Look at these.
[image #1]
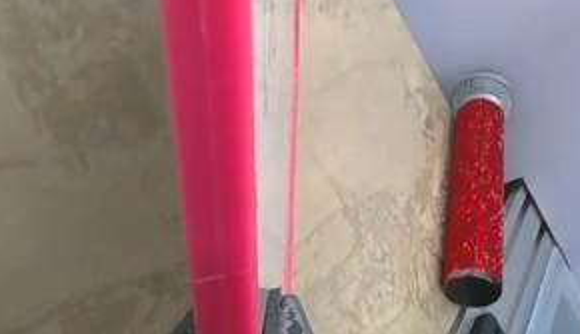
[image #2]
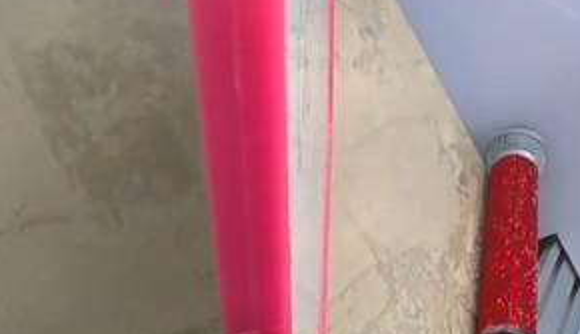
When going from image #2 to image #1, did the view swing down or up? down
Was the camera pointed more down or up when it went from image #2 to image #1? down
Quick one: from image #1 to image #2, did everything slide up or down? down
